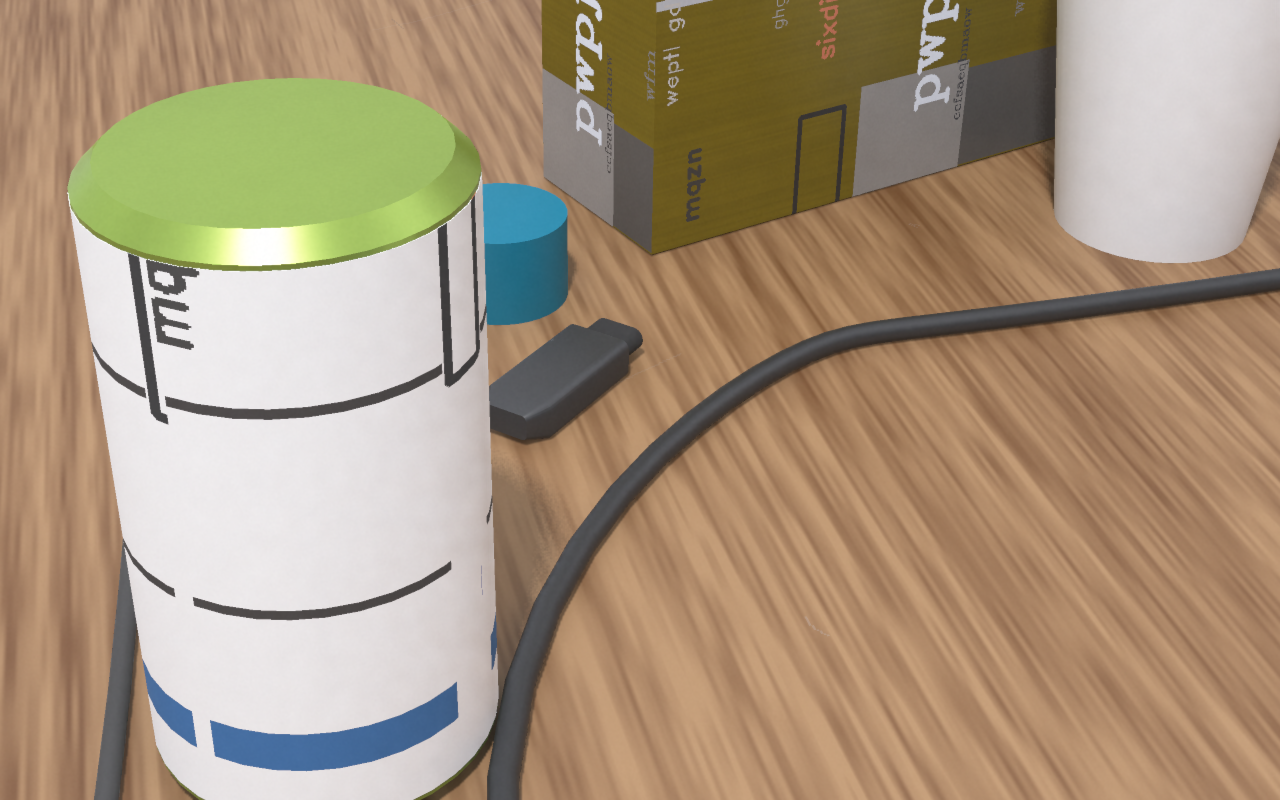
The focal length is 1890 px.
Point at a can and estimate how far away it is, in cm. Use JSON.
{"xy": [298, 432], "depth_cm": 29.5}
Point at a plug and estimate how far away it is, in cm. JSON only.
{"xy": [561, 379], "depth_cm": 45.8}
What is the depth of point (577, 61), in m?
0.54
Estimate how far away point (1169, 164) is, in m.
0.52
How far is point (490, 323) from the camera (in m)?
0.50
